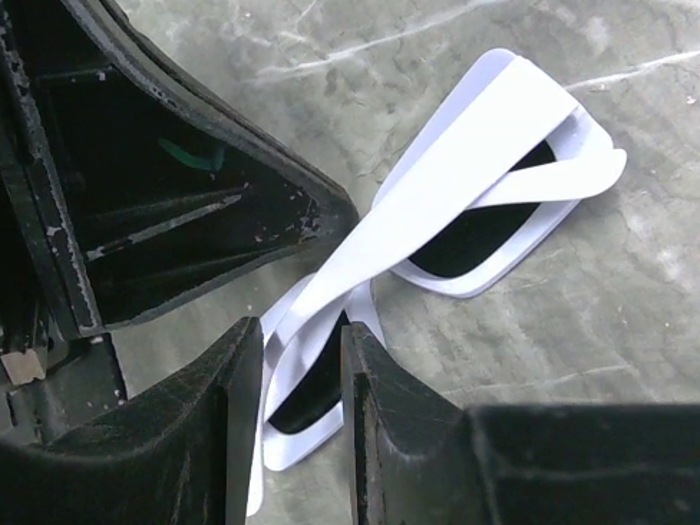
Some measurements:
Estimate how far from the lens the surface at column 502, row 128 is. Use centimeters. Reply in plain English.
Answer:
I'd say 13.5 centimeters.
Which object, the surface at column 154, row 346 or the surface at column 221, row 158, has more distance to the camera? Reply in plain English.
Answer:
The surface at column 154, row 346 is the more distant one.
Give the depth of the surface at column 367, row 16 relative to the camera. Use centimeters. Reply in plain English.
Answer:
I'd estimate 17.7 centimeters.
